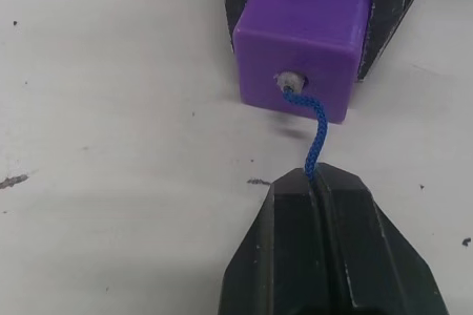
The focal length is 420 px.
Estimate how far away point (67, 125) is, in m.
0.11
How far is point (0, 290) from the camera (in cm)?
8.7
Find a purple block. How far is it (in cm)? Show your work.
Position in the image: (303, 21)
Edges: (239, 23), (360, 48)
Size in the image = √((360 - 239)² + (48 - 23)²) = 124 px
Real size ≈ 2.7 cm
Depth = focal length · real size / size in the image = 420 · 2.7 / 124 = 9.1 cm
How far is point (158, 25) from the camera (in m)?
0.13
